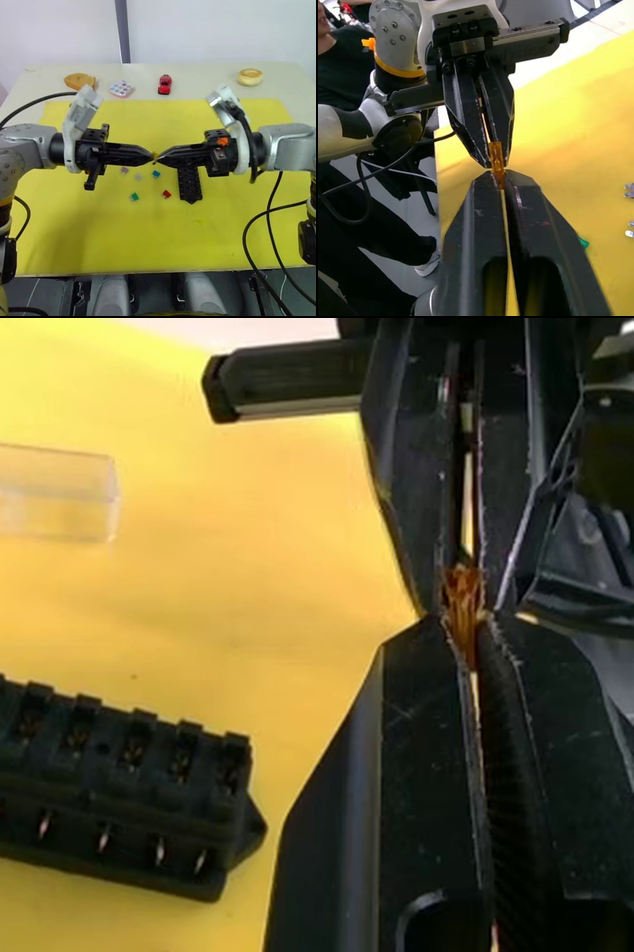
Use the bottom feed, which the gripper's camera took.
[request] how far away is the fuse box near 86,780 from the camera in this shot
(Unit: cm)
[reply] 24.2 centimetres
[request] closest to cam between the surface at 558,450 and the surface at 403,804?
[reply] the surface at 403,804
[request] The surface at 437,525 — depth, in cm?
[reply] 11.7 centimetres
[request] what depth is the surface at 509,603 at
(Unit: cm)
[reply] 10.7 centimetres
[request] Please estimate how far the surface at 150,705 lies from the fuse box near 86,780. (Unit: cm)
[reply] 6.6 centimetres
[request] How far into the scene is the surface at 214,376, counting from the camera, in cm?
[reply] 20.1 centimetres
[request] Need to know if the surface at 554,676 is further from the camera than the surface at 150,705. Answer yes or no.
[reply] no
